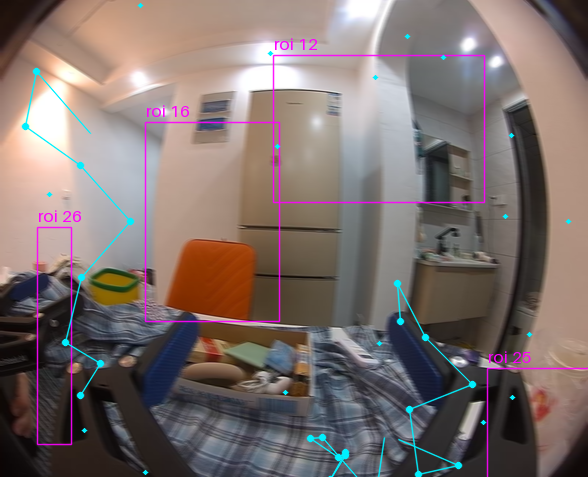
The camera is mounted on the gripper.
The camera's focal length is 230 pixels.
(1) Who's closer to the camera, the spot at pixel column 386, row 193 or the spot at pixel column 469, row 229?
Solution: The spot at pixel column 386, row 193.
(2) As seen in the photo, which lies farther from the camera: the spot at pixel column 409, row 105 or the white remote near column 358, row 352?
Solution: The spot at pixel column 409, row 105.
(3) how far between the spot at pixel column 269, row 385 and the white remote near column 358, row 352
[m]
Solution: 0.172 metres.
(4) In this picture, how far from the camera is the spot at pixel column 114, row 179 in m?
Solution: 2.234 metres.
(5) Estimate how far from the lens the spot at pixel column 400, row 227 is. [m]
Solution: 1.199 metres.
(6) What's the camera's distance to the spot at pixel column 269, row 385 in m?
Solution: 0.256 metres.
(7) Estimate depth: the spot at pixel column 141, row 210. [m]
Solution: 2.846 metres.
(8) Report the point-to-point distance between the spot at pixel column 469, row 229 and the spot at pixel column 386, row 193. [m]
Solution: 1.143 metres.
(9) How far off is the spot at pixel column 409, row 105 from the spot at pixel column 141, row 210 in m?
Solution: 3.551 metres.
